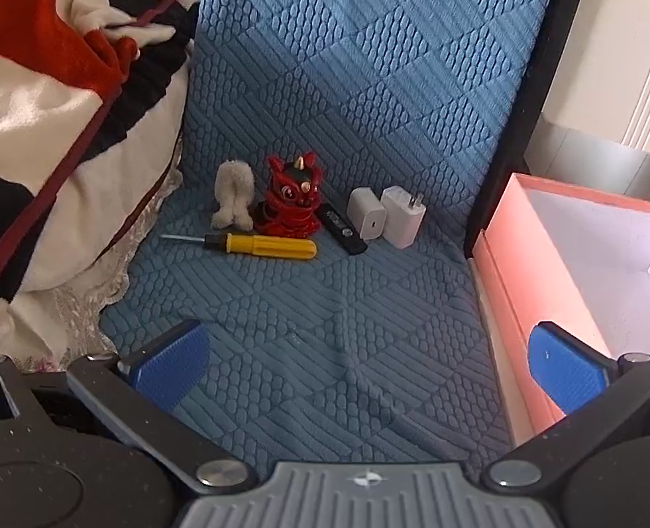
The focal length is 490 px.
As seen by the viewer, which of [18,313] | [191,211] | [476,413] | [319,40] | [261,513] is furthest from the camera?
[191,211]

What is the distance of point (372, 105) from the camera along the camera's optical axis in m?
0.522

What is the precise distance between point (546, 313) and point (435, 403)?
0.128m

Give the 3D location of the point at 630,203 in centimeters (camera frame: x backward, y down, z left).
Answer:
(-55.3, -6.9, -38.9)

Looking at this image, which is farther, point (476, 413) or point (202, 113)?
point (202, 113)

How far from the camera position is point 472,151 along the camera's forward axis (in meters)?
0.536

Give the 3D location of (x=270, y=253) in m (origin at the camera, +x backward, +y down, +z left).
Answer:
(-0.522, -0.011, 0.057)

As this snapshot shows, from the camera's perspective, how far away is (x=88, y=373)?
90 millimetres

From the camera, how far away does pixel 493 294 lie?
1.715 feet

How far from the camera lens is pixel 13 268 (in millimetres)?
273

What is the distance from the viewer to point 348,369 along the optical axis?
0.435 meters

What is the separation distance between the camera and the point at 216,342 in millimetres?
437

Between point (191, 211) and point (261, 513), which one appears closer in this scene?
point (261, 513)

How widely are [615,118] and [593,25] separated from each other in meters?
0.121

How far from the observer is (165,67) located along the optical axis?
0.478 meters

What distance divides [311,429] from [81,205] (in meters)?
0.249

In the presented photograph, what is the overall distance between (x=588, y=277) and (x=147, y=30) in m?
0.609

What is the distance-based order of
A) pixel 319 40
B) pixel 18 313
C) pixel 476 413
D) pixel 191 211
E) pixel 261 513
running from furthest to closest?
pixel 191 211 → pixel 319 40 → pixel 476 413 → pixel 18 313 → pixel 261 513

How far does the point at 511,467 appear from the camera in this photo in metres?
0.063

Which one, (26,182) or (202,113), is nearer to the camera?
(26,182)

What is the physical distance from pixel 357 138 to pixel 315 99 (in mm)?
66

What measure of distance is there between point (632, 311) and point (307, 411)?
1.469 feet

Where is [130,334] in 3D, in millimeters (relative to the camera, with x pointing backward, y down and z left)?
(-419, 65, 172)
